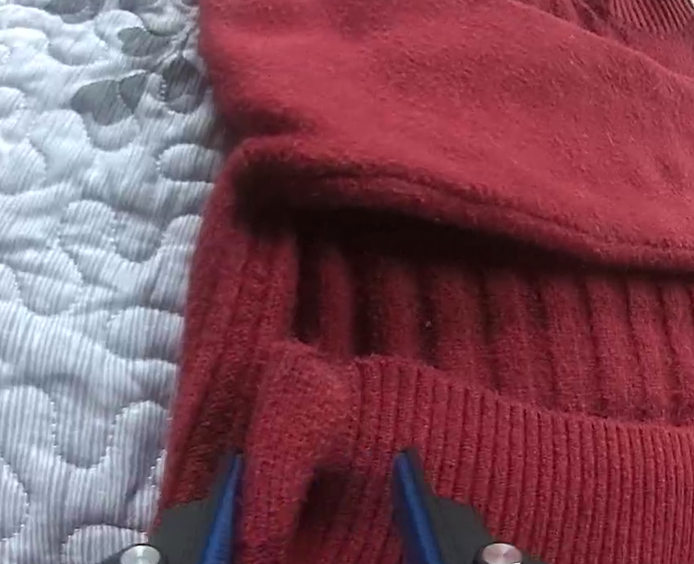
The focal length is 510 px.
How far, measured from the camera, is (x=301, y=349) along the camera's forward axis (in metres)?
0.128

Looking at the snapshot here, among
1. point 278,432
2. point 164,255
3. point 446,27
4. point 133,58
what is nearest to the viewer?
point 278,432

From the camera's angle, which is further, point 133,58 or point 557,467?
point 133,58

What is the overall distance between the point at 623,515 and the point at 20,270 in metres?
0.199

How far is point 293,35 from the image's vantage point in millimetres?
187

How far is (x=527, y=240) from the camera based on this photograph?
16.5cm

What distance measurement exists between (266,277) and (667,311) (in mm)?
179

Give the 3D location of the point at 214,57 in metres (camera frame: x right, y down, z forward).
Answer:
(-0.047, -0.083, 0.168)

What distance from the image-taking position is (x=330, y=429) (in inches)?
4.66

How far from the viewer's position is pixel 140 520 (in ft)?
0.380

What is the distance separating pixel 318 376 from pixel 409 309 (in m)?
0.050

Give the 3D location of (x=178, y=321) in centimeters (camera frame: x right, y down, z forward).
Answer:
(-5.1, 1.1, 14.6)

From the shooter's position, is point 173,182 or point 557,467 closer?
point 557,467

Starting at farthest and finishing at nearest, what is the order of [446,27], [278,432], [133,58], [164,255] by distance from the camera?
[446,27], [133,58], [164,255], [278,432]

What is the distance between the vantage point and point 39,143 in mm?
146

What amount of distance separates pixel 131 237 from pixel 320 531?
0.106 m

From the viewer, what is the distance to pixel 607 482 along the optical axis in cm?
13.1

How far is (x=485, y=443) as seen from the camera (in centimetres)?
13.2

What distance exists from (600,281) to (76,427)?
0.641 feet

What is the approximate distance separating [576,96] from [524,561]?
0.714 feet

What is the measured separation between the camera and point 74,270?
13.9 centimetres

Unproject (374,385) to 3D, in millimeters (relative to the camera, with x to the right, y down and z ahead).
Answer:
(7, 27, 133)

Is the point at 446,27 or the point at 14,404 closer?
the point at 14,404
